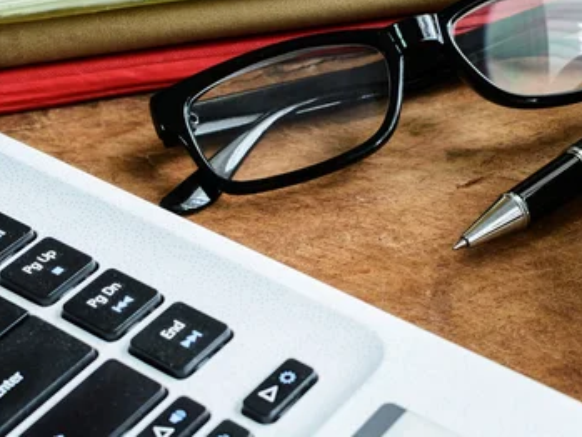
length the eyeglass lens at <292, 110> please
[A] 8.1 cm
[B] 12.4 cm
[C] 5.4 cm
[D] 18.8 cm
C
Estimate the camera's range to the beige book cover at <301, 5>.
[A] 53.0 cm
[B] 87.6 cm
A
